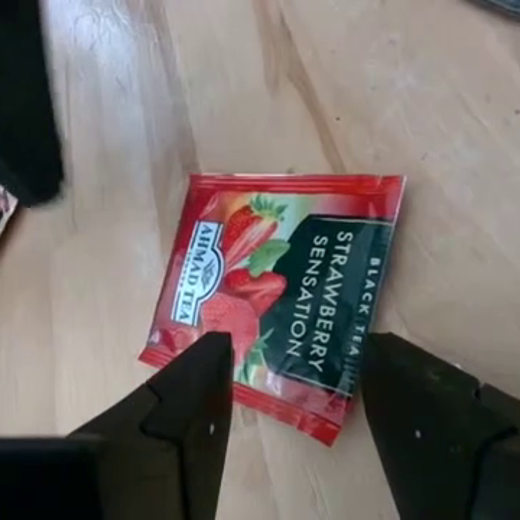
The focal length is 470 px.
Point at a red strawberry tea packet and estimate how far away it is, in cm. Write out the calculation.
Pixel: (283, 236)
Edges: (239, 402), (303, 177)
Span in the image = √((303 − 239)² + (402 − 177)²) = 234 px
True span ≈ 6.1 cm
Depth = focal length × true span / span in the image = 470 × 6.1 / 234 = 12.3 cm
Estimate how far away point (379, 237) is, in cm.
10.6
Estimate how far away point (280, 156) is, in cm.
13.1
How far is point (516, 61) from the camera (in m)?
0.097
